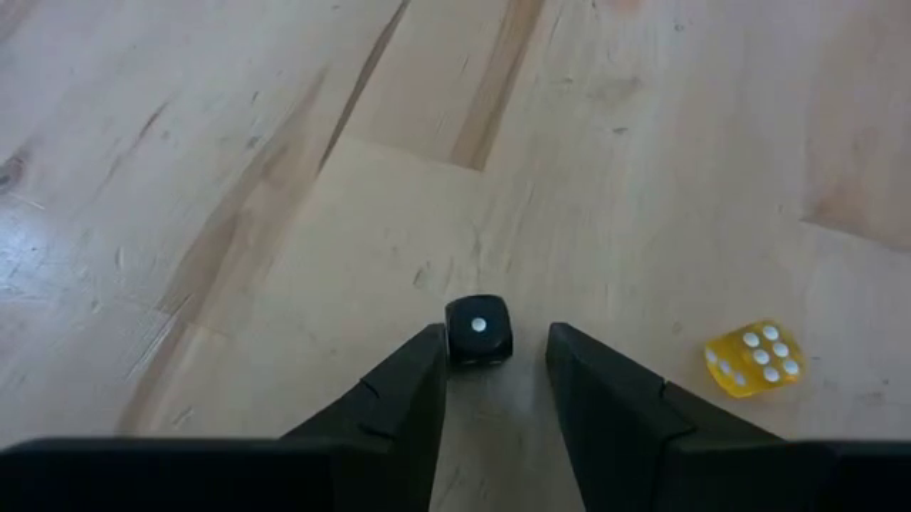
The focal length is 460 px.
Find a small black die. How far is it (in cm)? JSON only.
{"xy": [478, 329], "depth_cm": 10.0}
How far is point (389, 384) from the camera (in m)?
0.073
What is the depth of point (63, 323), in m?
0.113
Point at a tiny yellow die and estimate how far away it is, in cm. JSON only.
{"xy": [755, 357], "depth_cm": 9.8}
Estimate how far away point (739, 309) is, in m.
0.115
